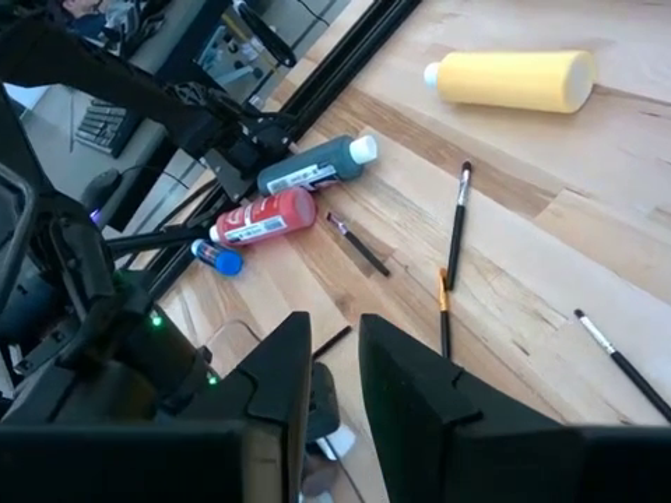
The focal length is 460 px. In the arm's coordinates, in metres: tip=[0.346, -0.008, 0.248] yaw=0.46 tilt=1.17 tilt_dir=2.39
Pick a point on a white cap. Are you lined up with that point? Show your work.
White cap: at (362, 148)
Where the gripper would land if it went straight down: (597, 498)
Gap right in the picture: about -0.095 m
Gap up in the picture: about 0.361 m
Picture right, in the arm's axes = (cos(yaw), sin(yaw)) = (cos(0.46), sin(0.46)) = (0.896, 0.444)
Picture up, in the arm's axes = (-sin(yaw), cos(yaw)) = (-0.444, 0.896)
Move = gap right * picture right + gap up * picture up = -0.095 * (0.896, 0.444) + 0.361 * (-0.444, 0.896) = (-0.245, 0.281) m
Target = tip + move = (0.346, -0.008) + (-0.245, 0.281) = (0.101, 0.273) m
Distance to move = sqrt((-0.245)^2 + 0.281^2) = 0.373 m
Lined up (within 0.02 m)? 0.373 >= 0.02, so no
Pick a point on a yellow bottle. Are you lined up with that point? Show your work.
Yellow bottle: at (533, 81)
Where the gripper would land if it went straight down: (597, 498)
Gap right in the picture: about 0.078 m, after correcting for the viewing angle (in raw pixels, the point is left of the landing spot)
Gap up in the picture: about 0.304 m
Picture right, in the arm's axes = (cos(yaw), sin(yaw)) = (cos(0.46), sin(0.46)) = (0.896, 0.444)
Picture up, in the arm's axes = (-sin(yaw), cos(yaw)) = (-0.444, 0.896)
Move = gap right * picture right + gap up * picture up = 0.078 * (0.896, 0.444) + 0.304 * (-0.444, 0.896) = (-0.065, 0.307) m
Target = tip + move = (0.346, -0.008) + (-0.065, 0.307) = (0.281, 0.299) m
Distance to move = sqrt((-0.065)^2 + 0.307^2) = 0.314 m
Lined up (within 0.02 m)? 0.314 >= 0.02, so no
